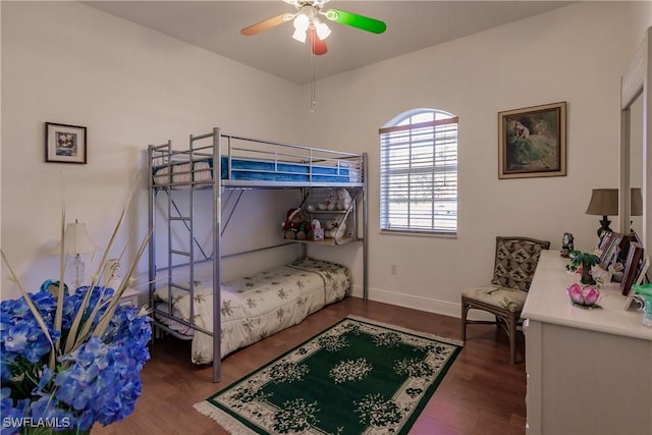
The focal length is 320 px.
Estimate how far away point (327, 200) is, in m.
4.082
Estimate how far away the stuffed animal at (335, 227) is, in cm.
401.4
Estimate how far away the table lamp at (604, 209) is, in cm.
213.7
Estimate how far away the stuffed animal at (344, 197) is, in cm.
393.4
